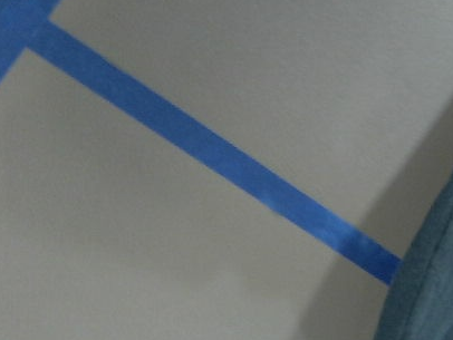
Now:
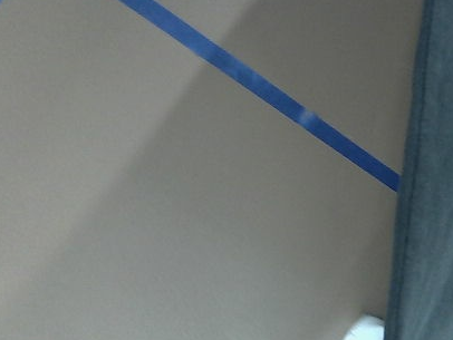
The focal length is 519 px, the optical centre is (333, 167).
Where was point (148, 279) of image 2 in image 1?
out of view
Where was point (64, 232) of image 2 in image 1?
out of view
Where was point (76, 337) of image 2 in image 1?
out of view
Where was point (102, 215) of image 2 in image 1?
out of view
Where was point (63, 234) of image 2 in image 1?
out of view
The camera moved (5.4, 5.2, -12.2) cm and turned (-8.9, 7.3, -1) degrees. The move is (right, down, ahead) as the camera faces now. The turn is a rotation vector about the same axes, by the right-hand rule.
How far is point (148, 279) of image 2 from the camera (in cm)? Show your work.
In image 1: out of view, so can't triangulate
Depth: about 30.8 cm
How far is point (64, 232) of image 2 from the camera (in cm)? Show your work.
In image 1: out of view, so can't triangulate
Depth: about 28.7 cm
